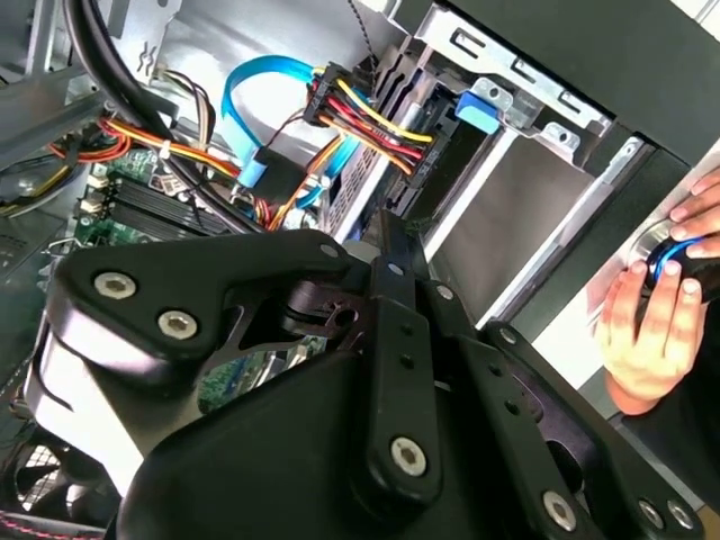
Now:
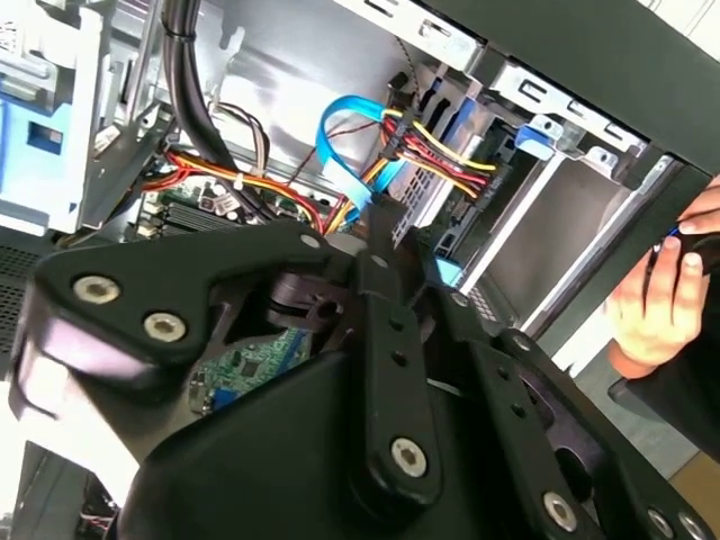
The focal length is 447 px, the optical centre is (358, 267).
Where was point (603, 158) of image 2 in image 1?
[562, 137]
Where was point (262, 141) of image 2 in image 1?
[207, 112]
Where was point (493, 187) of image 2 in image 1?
[428, 161]
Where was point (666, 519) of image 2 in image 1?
on the gripper
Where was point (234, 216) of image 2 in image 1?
[185, 198]
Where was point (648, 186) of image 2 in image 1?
[614, 174]
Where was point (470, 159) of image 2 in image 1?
[407, 129]
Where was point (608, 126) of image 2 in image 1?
[562, 95]
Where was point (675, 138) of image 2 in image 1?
[643, 115]
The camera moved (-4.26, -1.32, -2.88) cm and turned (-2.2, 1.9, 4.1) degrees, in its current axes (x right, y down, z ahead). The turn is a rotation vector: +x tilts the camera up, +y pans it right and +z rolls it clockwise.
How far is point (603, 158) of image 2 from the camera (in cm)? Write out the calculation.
Same point in image 1: (562, 137)
Lens distortion: small
Without the rotation = (562, 137) rotated by (2.2, -1.9, -4.1) degrees = (536, 106)
Parallax in x = 536 - 603 = -67 px
Pixels from centre = 536 - 358 = 178 px
Depth = (focal length × move right - pixels from centre × move ahead) / parallax = (447 × (-4.26) - 178 × (-2.88)) / (-67) = (-1904.22 - (-512.64)) / (-67) = -1391.58 / (-67) = 20.8 cm
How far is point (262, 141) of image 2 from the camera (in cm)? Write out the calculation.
Same point in image 1: (207, 112)
Lens distortion: small
Without the rotation = (207, 112) rotated by (2.2, -1.9, -4.1) degrees = (176, 103)
Parallax in x = 176 - 262 = -86 px
Pixels from centre = 176 - 358 = -182 px
Depth = (focal length × move right - pixels from centre × move ahead) / parallax = (447 × (-4.26) - (-182) × (-2.88)) / (-86) = (-1904.22 - 524.16) / (-86) = -2428.38 / (-86) = 28.2 cm
